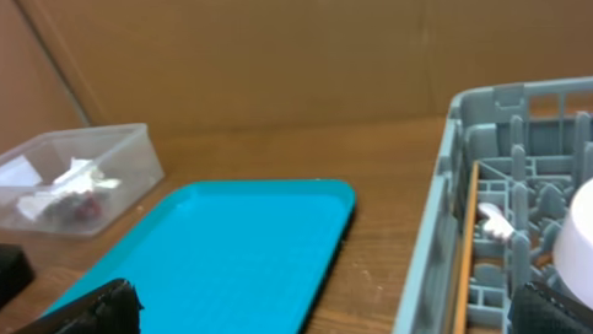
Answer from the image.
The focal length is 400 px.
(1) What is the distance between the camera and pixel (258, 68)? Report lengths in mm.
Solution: 704 millimeters
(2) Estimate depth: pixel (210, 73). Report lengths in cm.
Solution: 75.6 centimeters
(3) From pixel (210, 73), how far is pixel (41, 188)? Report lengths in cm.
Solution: 33.4 centimeters
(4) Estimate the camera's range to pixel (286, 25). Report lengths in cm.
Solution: 63.4 centimeters
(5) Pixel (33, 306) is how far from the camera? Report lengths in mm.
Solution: 506 millimeters
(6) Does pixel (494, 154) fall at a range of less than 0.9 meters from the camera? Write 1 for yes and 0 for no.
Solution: 1
